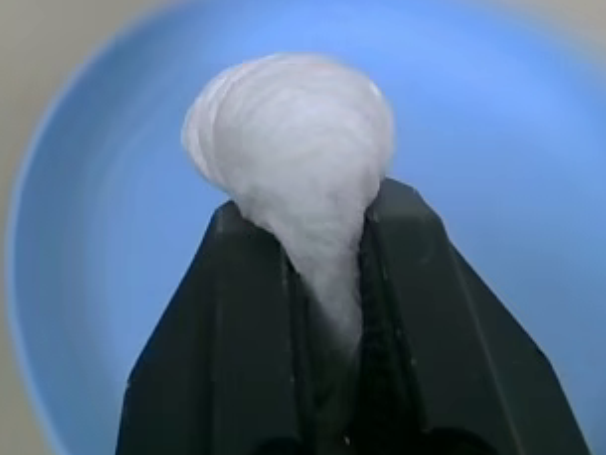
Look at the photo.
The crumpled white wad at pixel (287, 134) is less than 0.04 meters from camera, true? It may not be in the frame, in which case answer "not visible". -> No.
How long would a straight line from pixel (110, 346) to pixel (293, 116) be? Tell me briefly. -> The actual distance between pixel (110, 346) and pixel (293, 116) is close to 0.132 meters.
